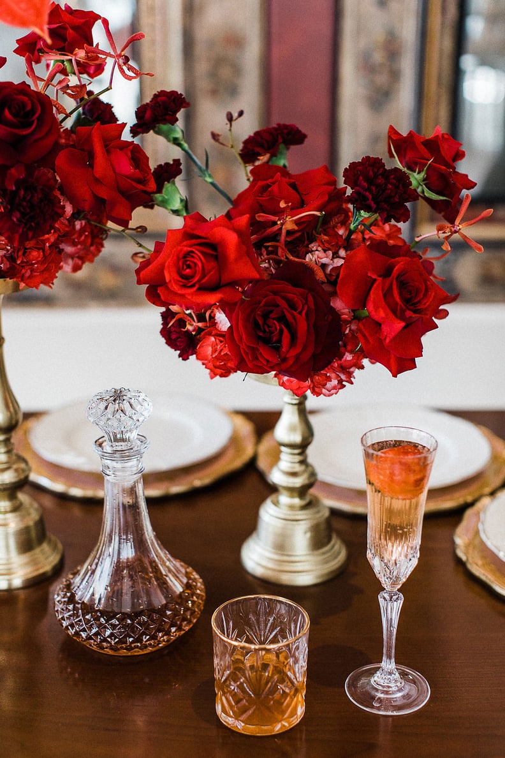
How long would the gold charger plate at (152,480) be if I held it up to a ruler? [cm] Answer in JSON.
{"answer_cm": 27.3}

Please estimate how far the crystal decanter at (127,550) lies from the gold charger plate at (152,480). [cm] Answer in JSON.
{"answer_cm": 32.1}

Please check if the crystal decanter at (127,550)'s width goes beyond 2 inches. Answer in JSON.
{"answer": true}

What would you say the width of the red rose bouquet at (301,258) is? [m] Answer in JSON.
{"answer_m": 0.308}

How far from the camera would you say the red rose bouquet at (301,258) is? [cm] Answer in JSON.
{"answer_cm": 115.7}

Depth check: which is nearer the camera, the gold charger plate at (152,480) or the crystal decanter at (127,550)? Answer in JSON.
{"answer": "crystal decanter"}

